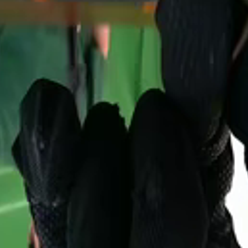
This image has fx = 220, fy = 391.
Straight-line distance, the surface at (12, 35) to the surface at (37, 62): 9 centimeters.
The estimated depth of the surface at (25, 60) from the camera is 77 centimeters.
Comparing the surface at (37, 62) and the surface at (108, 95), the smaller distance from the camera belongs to the surface at (37, 62).
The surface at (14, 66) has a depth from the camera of 77 centimeters.
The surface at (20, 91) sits 78 centimeters from the camera.
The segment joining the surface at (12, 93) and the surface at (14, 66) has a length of 5 centimeters.
